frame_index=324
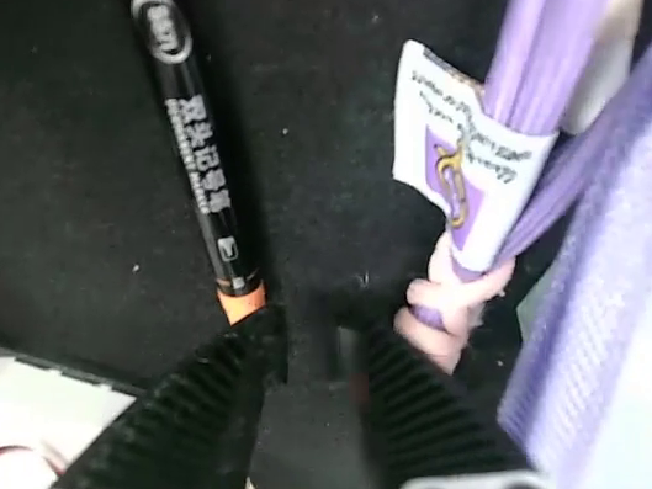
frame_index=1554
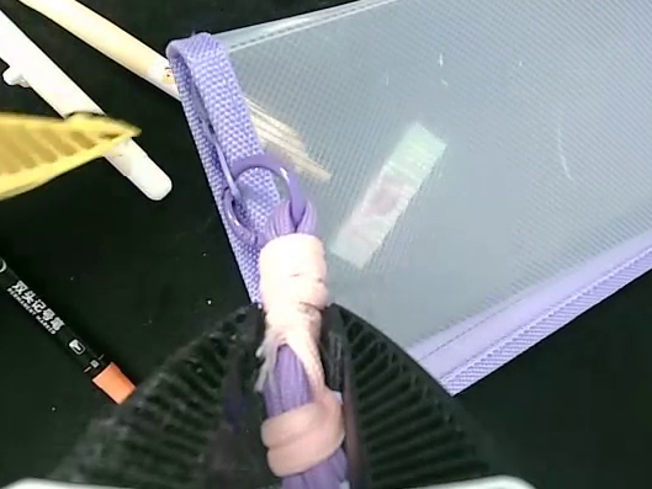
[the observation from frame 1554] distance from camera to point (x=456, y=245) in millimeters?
238 millimetres
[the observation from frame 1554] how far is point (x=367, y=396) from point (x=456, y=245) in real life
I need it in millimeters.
146 millimetres
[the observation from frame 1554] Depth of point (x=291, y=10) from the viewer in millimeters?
220 millimetres
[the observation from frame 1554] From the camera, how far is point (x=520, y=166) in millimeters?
236 millimetres
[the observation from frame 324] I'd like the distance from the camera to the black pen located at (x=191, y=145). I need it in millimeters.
109 millimetres
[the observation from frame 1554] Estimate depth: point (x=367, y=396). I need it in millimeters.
102 millimetres
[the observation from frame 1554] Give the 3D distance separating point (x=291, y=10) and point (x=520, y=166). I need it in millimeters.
113 millimetres
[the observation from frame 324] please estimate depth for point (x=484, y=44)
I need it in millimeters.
96 millimetres
